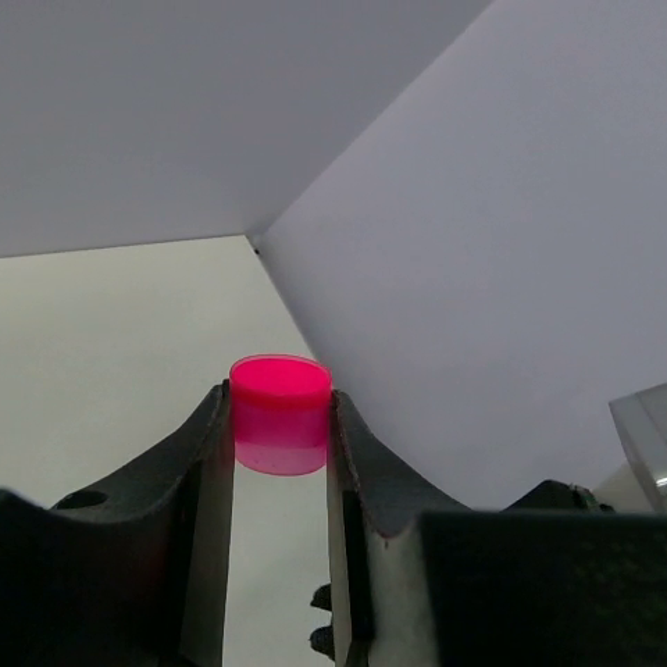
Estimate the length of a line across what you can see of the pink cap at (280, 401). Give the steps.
Real size: about 3.1 cm
Opposite edges: (280, 356), (280, 474)
Apparent size = 474 - 356 = 118 px
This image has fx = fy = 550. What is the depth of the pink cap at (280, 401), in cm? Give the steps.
Depth = focal length * real size / apparent size = 550 * 3.1 / 118 = 14.4 cm
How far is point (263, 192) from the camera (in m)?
0.785
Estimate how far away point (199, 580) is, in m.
0.085
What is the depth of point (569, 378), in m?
0.674
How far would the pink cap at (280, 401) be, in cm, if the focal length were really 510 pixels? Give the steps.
Depth = focal length * real size / apparent size = 510 * 3.1 / 118 = 13.4 cm
